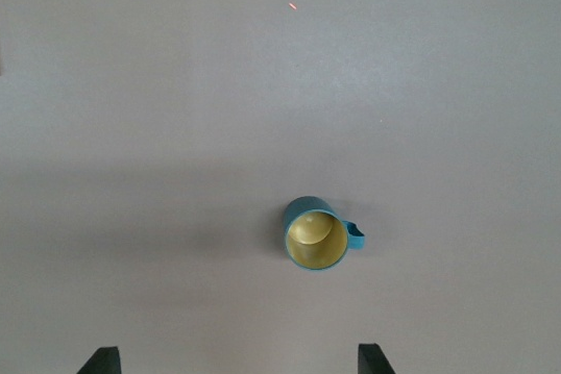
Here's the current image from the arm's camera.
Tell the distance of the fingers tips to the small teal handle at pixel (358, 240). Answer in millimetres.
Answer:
383 mm
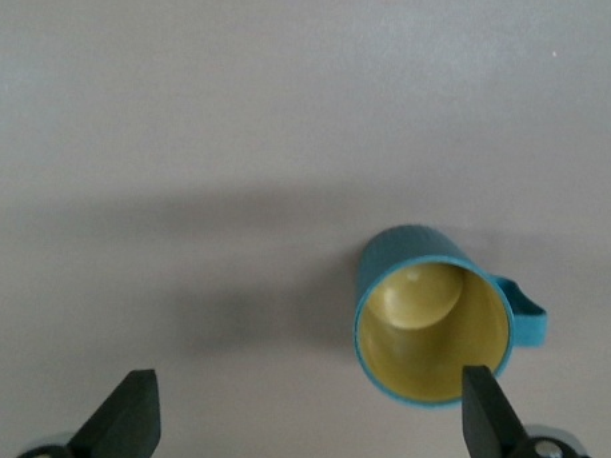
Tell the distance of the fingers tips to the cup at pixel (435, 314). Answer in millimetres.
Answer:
204 mm
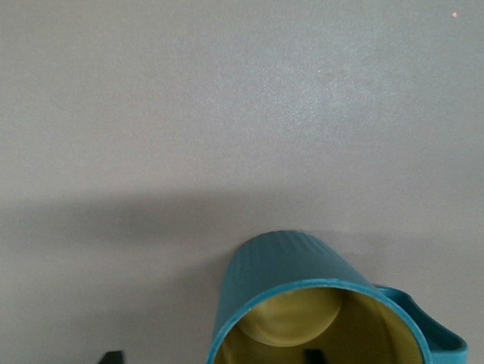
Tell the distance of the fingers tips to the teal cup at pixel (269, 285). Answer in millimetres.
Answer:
55 mm
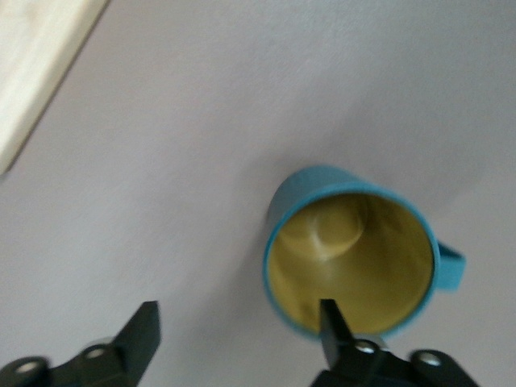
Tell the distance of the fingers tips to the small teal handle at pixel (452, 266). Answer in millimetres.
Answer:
121 mm
